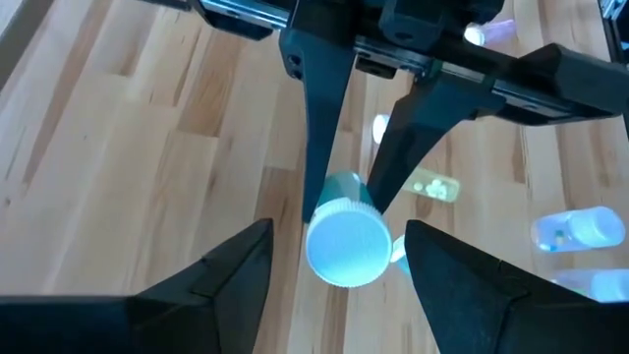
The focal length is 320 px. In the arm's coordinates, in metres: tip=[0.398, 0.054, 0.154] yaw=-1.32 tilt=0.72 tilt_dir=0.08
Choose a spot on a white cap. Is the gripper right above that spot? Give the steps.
White cap: pixel (346, 244)
Where the gripper would land: (346, 235)
Error right in the picture ≈ -0.003 m
Error up in the picture ≈ -0.005 m
Picture right, in the arm's axes = (cos(yaw), sin(yaw)) = (cos(-1.32), sin(-1.32)) = (0.248, -0.969)
Picture up, in the arm's axes = (-sin(yaw), cos(yaw)) = (0.969, 0.248)
Move = error right * picture right + error up * picture up = -0.003 * (0.248, -0.969) + (-0.005) * (0.969, 0.248) = (-0.006, 0.002) m
Target = tip + move = (0.398, 0.054) + (-0.006, 0.002) = (0.392, 0.056) m
Length of the move = sqrt((-0.006)^2 + 0.002^2) = 0.006 m
Lined up (within 0.02 m)? 0.006 < 0.02, so yes
